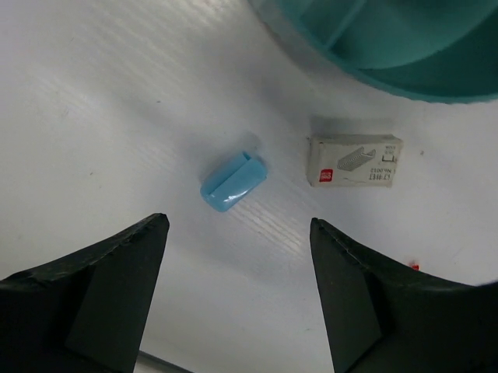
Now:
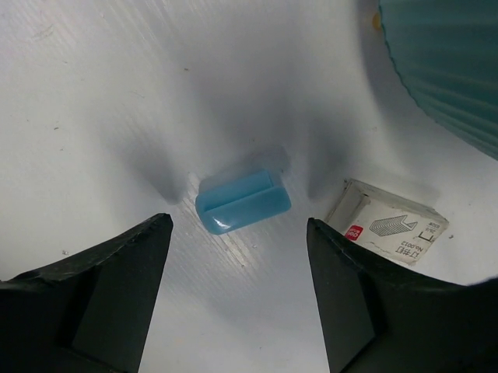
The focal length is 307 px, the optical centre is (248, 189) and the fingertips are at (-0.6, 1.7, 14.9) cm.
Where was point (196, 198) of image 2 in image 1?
[200, 187]
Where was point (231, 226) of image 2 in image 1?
[231, 200]
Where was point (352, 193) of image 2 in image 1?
[315, 145]
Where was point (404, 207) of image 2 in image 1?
[356, 141]
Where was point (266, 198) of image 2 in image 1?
[249, 171]
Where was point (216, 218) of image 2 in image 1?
[218, 197]
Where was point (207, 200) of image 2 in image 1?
[207, 186]
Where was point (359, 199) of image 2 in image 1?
[318, 147]
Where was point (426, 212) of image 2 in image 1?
[379, 139]
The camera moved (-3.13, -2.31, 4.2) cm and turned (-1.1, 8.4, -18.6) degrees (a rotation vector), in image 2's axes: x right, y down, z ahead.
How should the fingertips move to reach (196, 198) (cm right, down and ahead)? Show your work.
Same point in image 1: (200, 187)
Lens distortion: small
Corrected for the turn = (200, 187) rotated by (1.1, -8.4, 18.6) degrees = (157, 158)
Parallax in y = 158 - 198 = -40 px
Pixels from centre = 158 - 189 = -31 px
Depth = (focal length * move down - pixels from centre * move ahead) / parallax = (307 * (-2.31) - (-31) * 4.2) / (-40) = (-709.17 - (-130.2)) / (-40) = -578.97 / (-40) = 14.5 cm
Right of the camera = (x - centre x) * depth / focal length = (196 - 248) * 14.5 / 307 = -2.5 cm
Down from the camera = (y - centre y) * depth / focal length = (198 - 189) * 14.5 / 307 = 0.4 cm
From the fingertips = (right, down, depth) - fingertips = (-2.5, 0.4, 14.5) - (-0.6, 1.7, 14.9) = (-1.9, -1.3, -0.4) cm
Between the fingers? maybe
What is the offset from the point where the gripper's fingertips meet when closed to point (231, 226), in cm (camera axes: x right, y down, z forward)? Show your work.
Same point in image 1: (231, 200)
Lens distortion: small
Corrected for the turn = (231, 200) rotated by (1.1, -8.4, 18.6) degrees = (184, 181)
Parallax in x = 184 - 231 = -47 px
Pixels from centre = 184 - 248 = -64 px
Depth = (focal length * move right - pixels from centre * move ahead) / parallax = (307 * (-3.13) - (-64) * 4.2) / (-47) = (-960.91 - (-268.8)) / (-47) = -692.11 / (-47) = 14.7 cm
Right of the camera = (x - centre x) * depth / focal length = (231 - 248) * 14.7 / 307 = -0.8 cm
Down from the camera = (y - centre y) * depth / focal length = (226 - 189) * 14.7 / 307 = 1.8 cm
From the fingertips = (right, down, depth) - fingertips = (-0.8, 1.8, 14.7) - (-0.6, 1.7, 14.9) = (-0.2, 0.1, -0.2) cm
Between the fingers? yes
